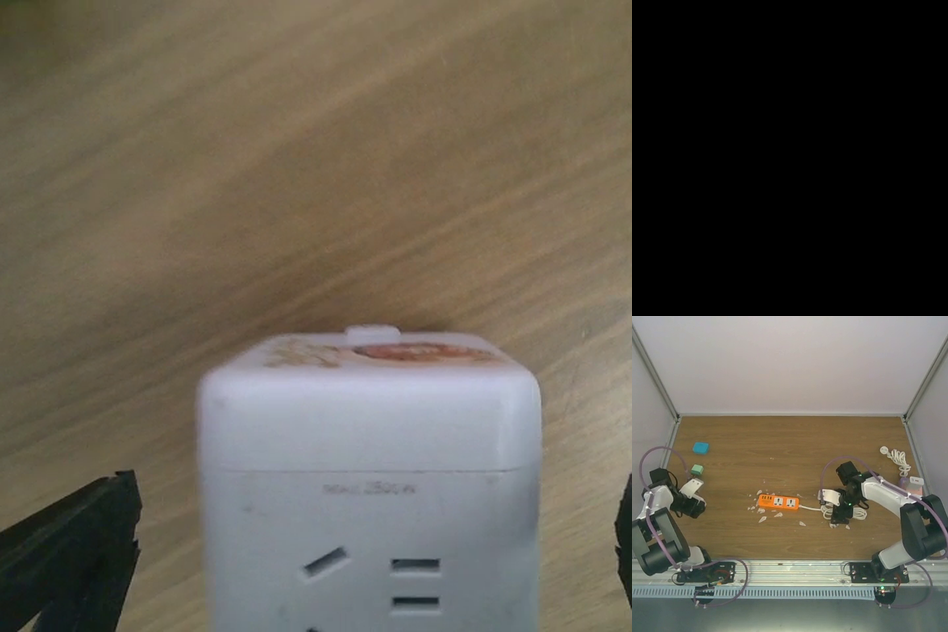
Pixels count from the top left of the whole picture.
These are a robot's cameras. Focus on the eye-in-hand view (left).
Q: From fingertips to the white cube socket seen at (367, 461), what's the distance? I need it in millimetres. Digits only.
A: 22
